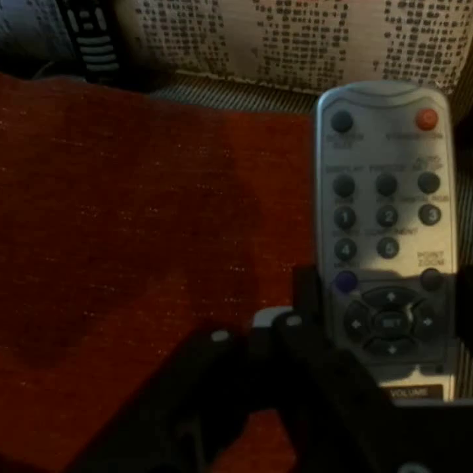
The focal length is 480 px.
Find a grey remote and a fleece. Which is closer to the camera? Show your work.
Grey remote: at (385, 152), depth ≈ 15.5 cm
Fleece: at (74, 229), depth ≈ 36.2 cm
Depths: 15.5 < 36.2
Closer: grey remote
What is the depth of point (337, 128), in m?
0.155
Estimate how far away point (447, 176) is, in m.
0.156
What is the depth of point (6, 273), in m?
0.347
